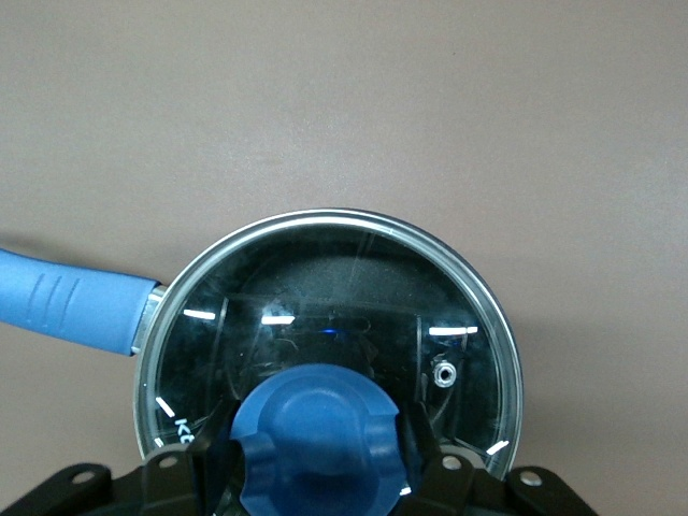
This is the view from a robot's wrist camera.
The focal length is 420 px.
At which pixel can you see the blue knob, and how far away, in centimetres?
(317, 424), 13.7 cm
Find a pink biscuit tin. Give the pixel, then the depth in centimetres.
I don't see any pink biscuit tin in this image.
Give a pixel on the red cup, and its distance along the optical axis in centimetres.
I can't spot any red cup.
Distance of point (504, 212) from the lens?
25.9 cm
